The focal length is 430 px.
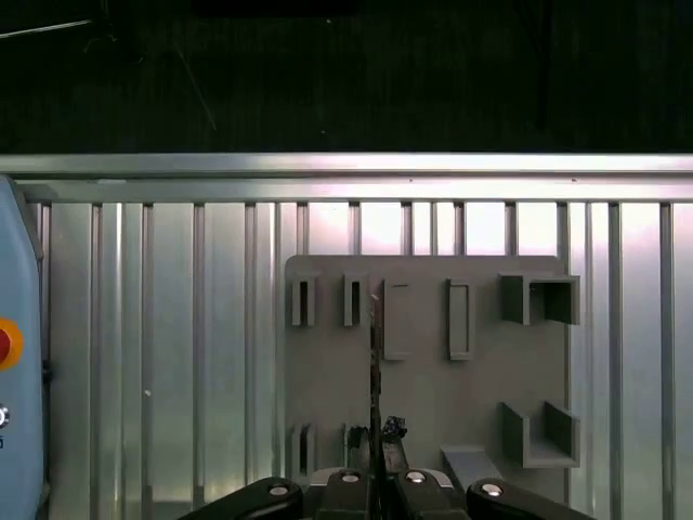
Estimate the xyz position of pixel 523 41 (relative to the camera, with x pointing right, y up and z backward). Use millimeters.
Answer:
(467, 586, -1111)

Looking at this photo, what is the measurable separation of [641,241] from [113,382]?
0.416 metres

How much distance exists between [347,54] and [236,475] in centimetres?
106.1

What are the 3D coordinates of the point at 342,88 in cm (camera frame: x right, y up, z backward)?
(-0.6, 45.9, -110.7)

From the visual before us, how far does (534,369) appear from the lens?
1.037 ft

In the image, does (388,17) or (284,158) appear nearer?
(284,158)

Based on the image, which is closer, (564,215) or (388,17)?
(564,215)

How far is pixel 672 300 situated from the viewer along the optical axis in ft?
1.059

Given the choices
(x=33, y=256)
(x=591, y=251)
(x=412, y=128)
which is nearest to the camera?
(x=33, y=256)

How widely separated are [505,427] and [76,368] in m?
0.322

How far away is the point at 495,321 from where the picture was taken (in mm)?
317

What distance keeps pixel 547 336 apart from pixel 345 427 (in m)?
0.163

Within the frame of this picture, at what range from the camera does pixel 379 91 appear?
3.629 ft

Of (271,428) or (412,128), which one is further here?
(412,128)

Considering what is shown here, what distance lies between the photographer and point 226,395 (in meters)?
0.323

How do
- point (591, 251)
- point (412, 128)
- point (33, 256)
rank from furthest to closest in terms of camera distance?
point (412, 128)
point (591, 251)
point (33, 256)

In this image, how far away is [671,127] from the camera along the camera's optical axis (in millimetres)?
1109

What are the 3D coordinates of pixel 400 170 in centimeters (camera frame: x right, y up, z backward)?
(4.1, 7.2, -32.4)

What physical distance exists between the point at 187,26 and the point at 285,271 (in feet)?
3.538

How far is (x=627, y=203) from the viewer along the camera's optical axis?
325 mm

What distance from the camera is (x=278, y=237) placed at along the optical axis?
1.066 ft

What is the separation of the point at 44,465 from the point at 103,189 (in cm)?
20.3

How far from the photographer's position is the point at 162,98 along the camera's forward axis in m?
1.110
